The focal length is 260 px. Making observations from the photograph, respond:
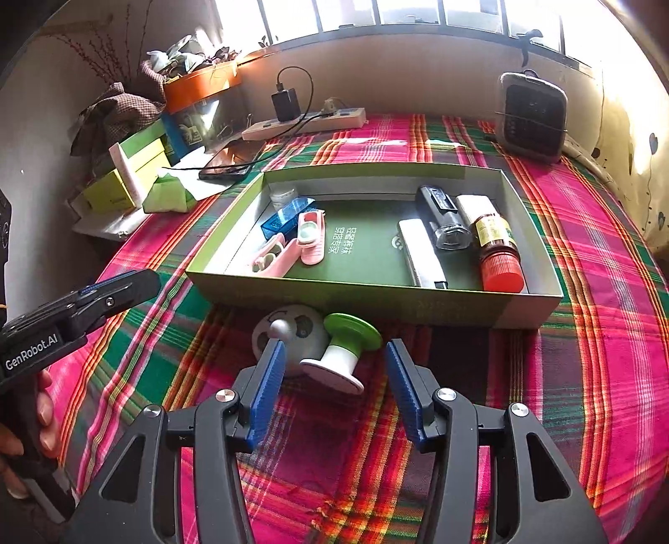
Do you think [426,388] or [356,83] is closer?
[426,388]

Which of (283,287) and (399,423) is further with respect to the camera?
(283,287)

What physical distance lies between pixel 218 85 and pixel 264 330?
62.5cm

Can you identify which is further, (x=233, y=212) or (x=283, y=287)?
(x=233, y=212)

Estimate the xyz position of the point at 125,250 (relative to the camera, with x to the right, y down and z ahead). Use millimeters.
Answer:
(-306, -44, 286)

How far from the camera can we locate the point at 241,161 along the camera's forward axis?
34.9 cm

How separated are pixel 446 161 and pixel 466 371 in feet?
0.861

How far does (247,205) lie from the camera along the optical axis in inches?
8.90

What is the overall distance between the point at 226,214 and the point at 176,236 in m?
0.124

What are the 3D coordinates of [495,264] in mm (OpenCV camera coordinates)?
(96, -10, 130)

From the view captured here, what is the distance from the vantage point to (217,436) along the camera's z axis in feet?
0.185

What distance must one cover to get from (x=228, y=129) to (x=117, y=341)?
60.0cm

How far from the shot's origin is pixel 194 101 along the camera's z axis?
0.421m

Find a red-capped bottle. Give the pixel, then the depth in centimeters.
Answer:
[499, 255], 13.0 centimeters

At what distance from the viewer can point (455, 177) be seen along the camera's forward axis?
20.4 cm

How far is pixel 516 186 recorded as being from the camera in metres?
0.227

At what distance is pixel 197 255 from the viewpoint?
0.168 m

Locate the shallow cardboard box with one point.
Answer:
(376, 299)

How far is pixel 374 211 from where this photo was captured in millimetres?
221
